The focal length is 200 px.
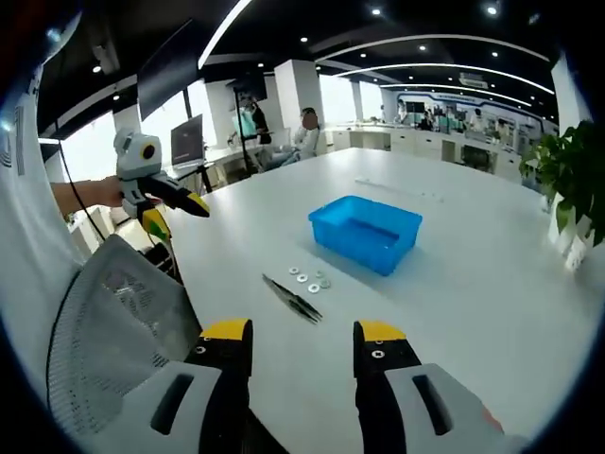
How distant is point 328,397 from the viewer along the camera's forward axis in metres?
0.139

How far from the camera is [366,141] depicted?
9.933ft

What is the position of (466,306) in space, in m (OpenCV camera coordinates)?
(0.213, 0.099, 0.185)

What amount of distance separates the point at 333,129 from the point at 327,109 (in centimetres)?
145.1

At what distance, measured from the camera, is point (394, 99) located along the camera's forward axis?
4591 mm

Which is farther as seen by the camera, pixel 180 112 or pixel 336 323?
pixel 180 112

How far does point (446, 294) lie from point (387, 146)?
3489 mm

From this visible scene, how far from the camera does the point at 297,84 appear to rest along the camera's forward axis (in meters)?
3.366

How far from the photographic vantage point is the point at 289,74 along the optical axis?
10.752 feet

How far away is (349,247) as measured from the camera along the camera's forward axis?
0.990 feet

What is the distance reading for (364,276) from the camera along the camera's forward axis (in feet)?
0.903

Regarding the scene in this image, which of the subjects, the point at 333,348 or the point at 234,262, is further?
the point at 234,262

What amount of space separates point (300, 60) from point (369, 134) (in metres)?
2.360

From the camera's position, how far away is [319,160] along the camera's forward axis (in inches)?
38.84

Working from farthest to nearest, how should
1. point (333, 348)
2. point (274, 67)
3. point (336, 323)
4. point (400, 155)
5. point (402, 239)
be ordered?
1. point (274, 67)
2. point (400, 155)
3. point (402, 239)
4. point (336, 323)
5. point (333, 348)

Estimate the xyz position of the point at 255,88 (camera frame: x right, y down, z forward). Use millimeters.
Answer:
(-472, -1392, 1541)

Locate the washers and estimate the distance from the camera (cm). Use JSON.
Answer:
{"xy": [302, 278], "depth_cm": 28.9}

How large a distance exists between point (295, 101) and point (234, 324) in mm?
4477
